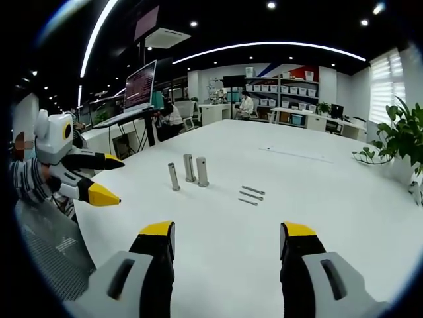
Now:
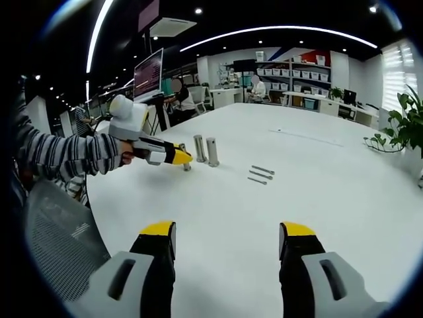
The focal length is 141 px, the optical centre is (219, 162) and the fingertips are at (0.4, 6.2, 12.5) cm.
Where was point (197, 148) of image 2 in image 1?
[187, 168]
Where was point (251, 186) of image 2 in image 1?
[242, 206]
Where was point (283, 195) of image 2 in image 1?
[274, 214]
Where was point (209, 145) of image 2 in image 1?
[199, 165]
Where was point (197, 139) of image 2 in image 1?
[187, 158]
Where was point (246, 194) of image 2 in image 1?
[238, 215]
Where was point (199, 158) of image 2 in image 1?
[188, 177]
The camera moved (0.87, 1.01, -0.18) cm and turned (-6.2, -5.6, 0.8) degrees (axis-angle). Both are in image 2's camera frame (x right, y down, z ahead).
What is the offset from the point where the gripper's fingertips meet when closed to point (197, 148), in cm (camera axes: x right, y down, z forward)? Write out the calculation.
Same point in image 1: (187, 168)
Lens distortion: small
Without the rotation = (187, 168) rotated by (6.2, 5.6, -0.8) degrees = (201, 153)
Shift in y = 153 - 148 = 5 px, too small to triangulate
Depth by eye ~ 32.8 cm
Right of the camera = (x - centre x) * depth / focal length = (197 - 219) * 32.8 / 141 = -5.1 cm
Down from the camera = (y - centre y) * depth / focal length = (148 - 162) * 32.8 / 141 = -3.3 cm
From the fingertips = (right, down, depth) - fingertips = (-5.1, -3.3, 32.8) - (0.4, 6.2, 12.5) = (-5.5, -9.5, 20.3) cm
Would the fingertips close on that exact spot? no
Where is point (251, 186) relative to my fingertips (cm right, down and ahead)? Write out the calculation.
Same point in image 1: (242, 206)
Lens distortion: small
Without the rotation = (242, 206) rotated by (6.2, 5.6, -0.8) degrees = (256, 190)
Shift in x = 256 - 251 = 5 px, too small to triangulate
Depth by eye ~ 25.2 cm
Right of the camera = (x - centre x) * depth / focal length = (251 - 219) * 25.2 / 141 = 5.7 cm
Down from the camera = (y - centre y) * depth / focal length = (186 - 162) * 25.2 / 141 = 4.3 cm
From the fingertips = (right, down, depth) - fingertips = (5.7, 4.3, 25.2) - (0.4, 6.2, 12.5) = (5.3, -1.9, 12.7) cm
Would the fingertips close on that exact spot? no
